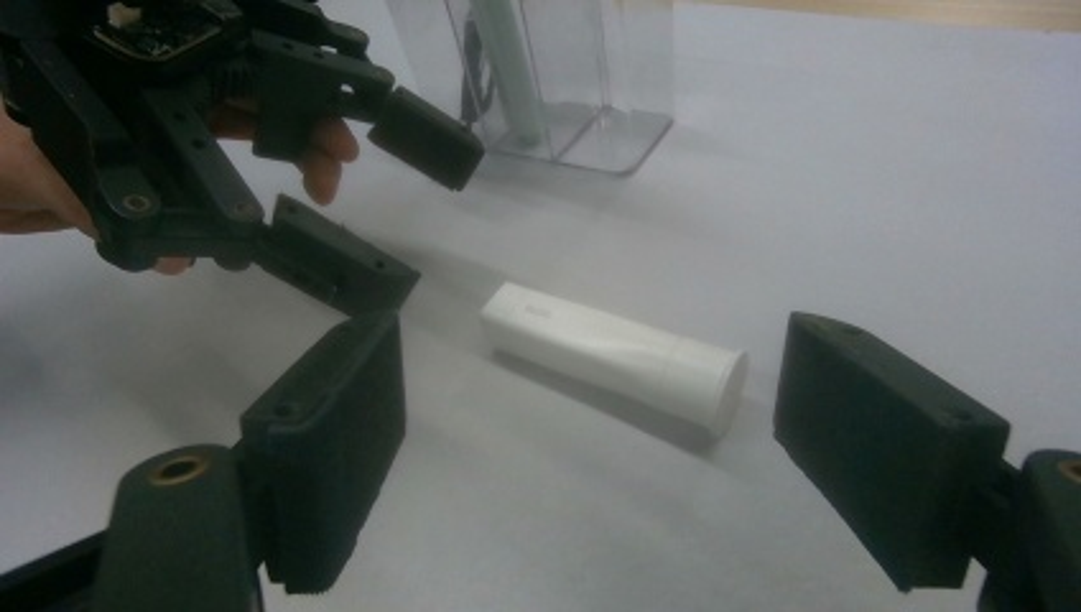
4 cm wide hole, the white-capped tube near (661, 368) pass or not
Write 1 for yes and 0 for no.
1

